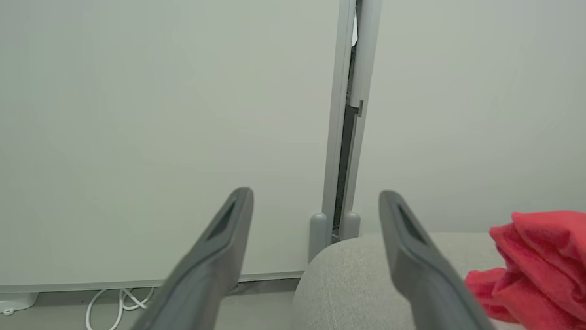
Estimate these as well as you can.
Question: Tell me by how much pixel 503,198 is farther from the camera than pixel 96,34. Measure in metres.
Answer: 0.201 m.

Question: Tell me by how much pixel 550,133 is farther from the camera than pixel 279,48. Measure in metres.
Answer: 0.108 m.

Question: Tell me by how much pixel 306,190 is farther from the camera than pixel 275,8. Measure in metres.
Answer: 0.132 m.

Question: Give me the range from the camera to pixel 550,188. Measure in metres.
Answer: 0.767 m.

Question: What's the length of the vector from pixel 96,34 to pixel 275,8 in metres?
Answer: 0.304 m.

